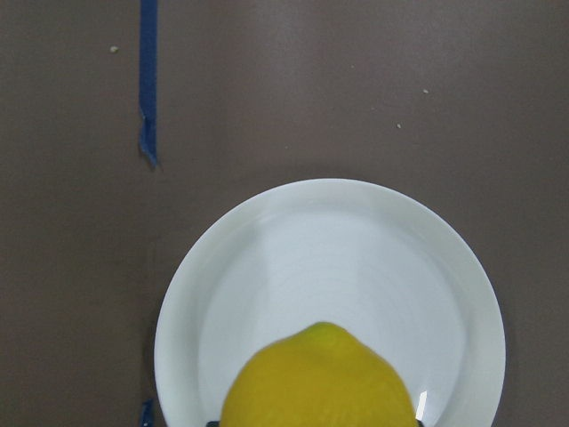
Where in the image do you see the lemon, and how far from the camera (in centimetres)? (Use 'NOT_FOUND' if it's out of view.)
[319, 378], 16.5 centimetres
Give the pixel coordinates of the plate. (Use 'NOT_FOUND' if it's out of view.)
[329, 258]
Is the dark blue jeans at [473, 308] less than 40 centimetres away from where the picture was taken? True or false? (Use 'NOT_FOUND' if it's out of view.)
NOT_FOUND
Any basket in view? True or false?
False
